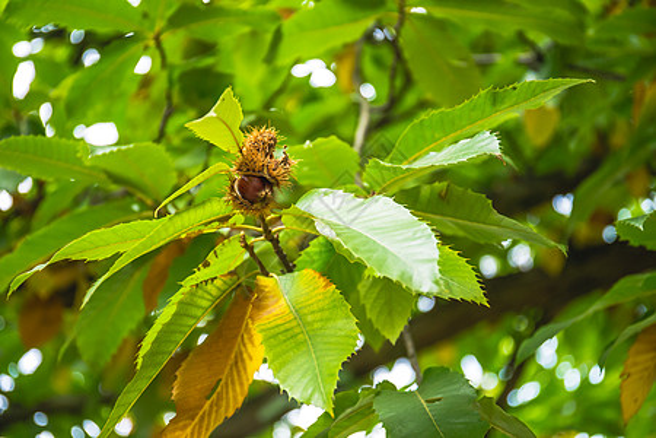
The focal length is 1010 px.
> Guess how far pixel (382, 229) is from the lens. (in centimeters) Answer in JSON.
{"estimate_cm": 53}
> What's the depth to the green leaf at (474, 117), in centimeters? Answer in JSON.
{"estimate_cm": 63}
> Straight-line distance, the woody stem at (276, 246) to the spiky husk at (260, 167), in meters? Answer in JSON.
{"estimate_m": 0.07}
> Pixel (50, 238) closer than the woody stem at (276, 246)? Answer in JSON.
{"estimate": false}
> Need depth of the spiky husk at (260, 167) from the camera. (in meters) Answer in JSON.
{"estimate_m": 0.60}
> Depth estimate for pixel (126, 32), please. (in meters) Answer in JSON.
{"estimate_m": 0.92}
